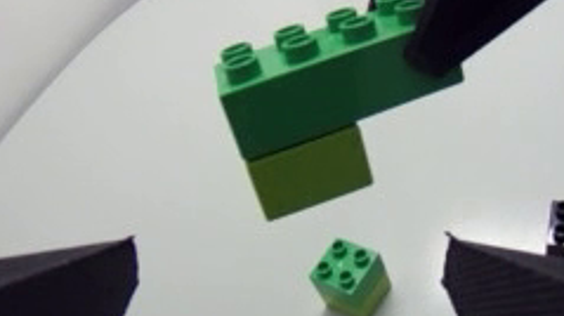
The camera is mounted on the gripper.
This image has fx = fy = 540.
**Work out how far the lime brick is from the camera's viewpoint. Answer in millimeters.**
approximately 140 millimetres

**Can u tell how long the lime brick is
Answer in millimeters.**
approximately 31 millimetres

